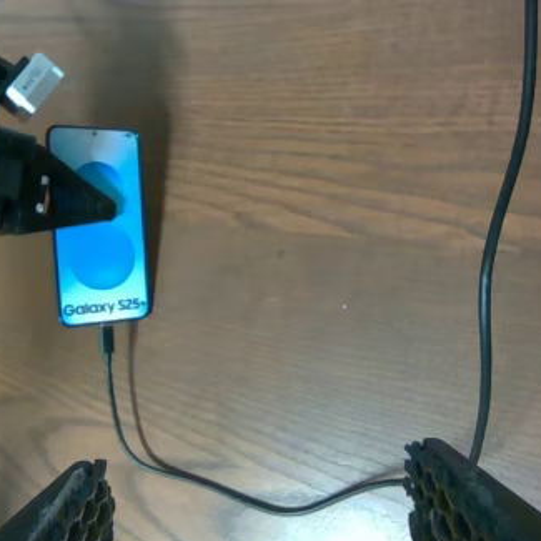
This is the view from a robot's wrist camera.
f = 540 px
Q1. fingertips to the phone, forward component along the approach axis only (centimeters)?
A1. approximately 33.6 centimeters

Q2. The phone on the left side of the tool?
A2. yes

